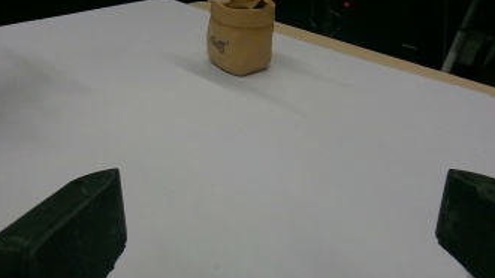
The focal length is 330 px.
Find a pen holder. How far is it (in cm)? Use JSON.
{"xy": [240, 24], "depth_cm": 34.8}
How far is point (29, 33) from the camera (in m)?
0.470
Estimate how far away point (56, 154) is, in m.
0.263
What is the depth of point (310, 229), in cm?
21.4
